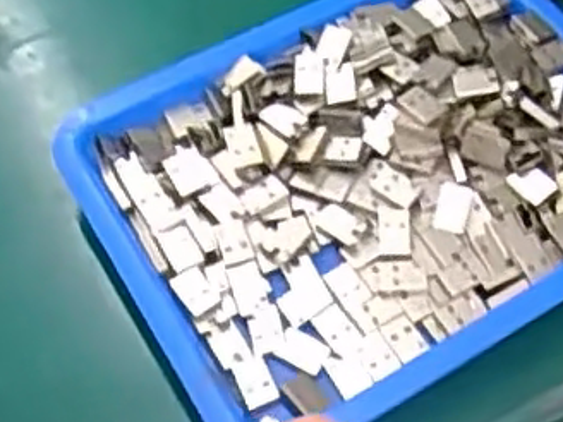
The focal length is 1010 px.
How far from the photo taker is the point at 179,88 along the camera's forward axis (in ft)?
1.39

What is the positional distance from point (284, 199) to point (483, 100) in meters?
0.09

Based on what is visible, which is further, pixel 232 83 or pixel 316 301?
pixel 232 83

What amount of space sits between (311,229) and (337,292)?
0.099ft

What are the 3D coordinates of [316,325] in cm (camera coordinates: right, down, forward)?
(1.3, 4.2, 37.2)

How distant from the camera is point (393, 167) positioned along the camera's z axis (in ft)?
1.31

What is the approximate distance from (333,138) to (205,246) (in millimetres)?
68

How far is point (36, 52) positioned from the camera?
478 mm

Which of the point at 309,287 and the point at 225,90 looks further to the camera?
the point at 225,90

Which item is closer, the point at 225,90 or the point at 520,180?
the point at 520,180

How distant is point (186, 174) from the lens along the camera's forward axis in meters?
0.40

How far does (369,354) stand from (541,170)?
0.10 m

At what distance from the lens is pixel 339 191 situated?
0.40 metres

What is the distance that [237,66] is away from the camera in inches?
16.62

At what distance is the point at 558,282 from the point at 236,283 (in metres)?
0.12

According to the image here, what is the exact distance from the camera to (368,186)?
0.40 m

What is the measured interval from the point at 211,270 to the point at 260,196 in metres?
0.04

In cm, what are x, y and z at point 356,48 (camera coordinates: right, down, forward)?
(3.1, -6.8, 42.0)

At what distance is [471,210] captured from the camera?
0.39m

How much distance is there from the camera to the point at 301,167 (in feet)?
1.33

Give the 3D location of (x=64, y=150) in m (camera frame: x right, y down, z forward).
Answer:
(-0.084, -0.024, 0.403)
